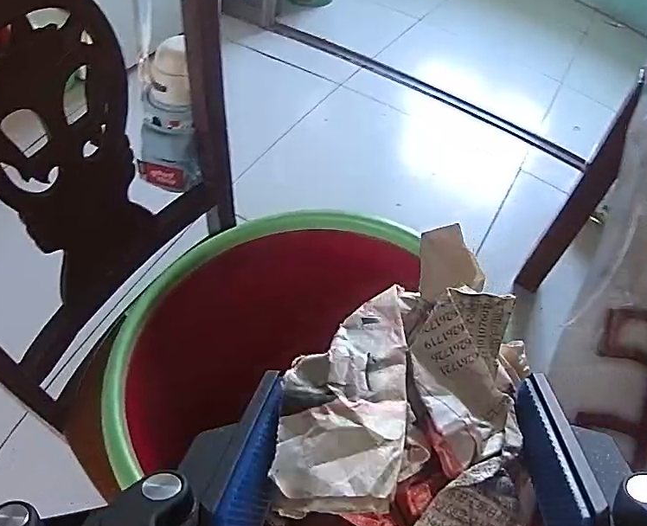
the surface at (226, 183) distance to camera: 62 centimetres
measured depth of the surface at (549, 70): 177 centimetres
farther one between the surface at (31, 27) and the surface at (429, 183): the surface at (429, 183)
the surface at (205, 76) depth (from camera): 51 centimetres
